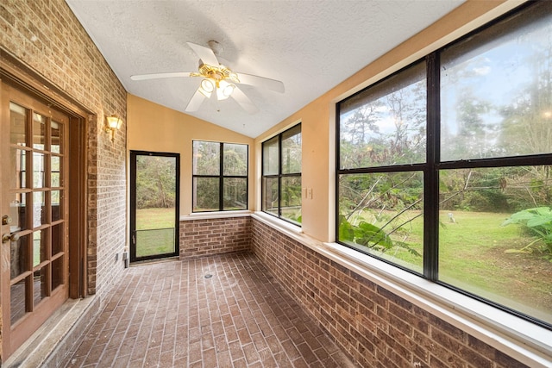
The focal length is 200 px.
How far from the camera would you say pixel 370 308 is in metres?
1.61

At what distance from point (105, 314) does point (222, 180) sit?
265 cm

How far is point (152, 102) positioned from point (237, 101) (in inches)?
101

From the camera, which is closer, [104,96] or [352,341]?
[352,341]

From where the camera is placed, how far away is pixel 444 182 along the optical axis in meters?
1.33

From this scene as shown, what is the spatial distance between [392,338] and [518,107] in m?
1.59

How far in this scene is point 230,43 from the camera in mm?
1773

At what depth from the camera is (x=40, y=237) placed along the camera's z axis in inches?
70.1

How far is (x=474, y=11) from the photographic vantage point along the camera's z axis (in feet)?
3.61

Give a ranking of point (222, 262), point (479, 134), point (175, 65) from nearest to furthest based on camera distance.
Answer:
point (479, 134) < point (175, 65) < point (222, 262)

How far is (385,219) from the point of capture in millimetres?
1734

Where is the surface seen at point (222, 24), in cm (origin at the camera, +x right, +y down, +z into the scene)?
(-42, -124, 158)

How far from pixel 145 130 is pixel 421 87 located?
13.2 feet

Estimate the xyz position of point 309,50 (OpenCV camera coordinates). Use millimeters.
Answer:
(275, -1108, 1681)

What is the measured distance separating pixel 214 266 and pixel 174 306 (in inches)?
43.9

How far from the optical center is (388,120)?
172 cm

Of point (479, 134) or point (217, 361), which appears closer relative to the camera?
point (479, 134)

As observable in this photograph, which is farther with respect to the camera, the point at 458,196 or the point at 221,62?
the point at 221,62

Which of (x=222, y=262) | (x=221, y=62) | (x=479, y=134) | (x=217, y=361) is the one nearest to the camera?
(x=479, y=134)

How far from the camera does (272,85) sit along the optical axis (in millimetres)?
1635

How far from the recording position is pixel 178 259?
12.5 ft

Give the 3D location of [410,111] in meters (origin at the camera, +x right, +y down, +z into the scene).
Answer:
(1.03, -0.55, 1.55)

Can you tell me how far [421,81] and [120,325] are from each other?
3.56 m
